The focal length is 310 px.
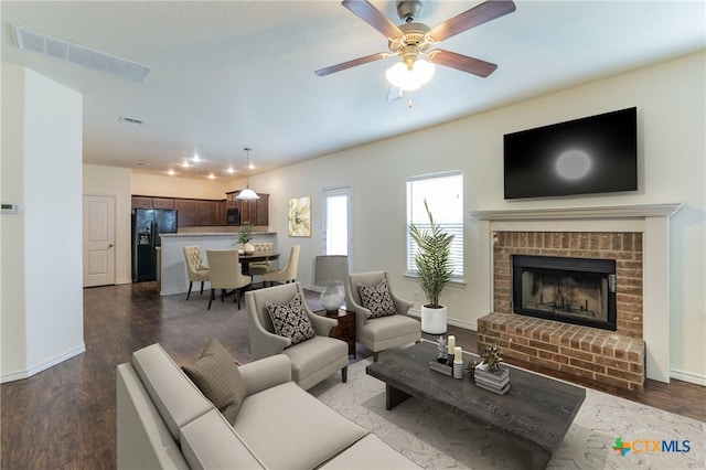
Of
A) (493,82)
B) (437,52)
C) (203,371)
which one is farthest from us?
(493,82)

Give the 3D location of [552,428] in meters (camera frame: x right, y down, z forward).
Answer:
(1.06, 1.03, 1.68)

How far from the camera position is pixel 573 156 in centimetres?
335

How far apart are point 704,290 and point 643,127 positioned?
1559mm

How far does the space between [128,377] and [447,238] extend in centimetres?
368

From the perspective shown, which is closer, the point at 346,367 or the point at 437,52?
the point at 437,52

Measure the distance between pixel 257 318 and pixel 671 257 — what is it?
12.3 feet

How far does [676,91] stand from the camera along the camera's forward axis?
2838 mm

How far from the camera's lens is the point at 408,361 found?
99.0 inches

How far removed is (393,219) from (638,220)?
9.89ft

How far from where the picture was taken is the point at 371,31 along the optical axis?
2.35 meters

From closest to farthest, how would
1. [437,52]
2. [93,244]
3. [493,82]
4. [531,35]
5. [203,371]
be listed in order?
[203,371] → [437,52] → [531,35] → [493,82] → [93,244]

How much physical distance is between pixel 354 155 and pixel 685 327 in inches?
189

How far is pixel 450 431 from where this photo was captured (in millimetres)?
2160

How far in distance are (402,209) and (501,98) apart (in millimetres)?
2060

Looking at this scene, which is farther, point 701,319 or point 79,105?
point 79,105

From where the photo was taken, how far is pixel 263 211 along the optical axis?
824cm

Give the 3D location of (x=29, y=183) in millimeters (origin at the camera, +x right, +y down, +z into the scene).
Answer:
(-3082, -488, 2998)

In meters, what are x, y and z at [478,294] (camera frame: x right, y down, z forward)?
(1.65, 0.78, 4.14)

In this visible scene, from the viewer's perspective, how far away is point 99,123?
14.5 feet

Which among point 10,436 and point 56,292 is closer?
point 10,436

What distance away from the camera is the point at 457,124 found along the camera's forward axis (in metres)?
4.34

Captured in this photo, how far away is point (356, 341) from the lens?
3.35m
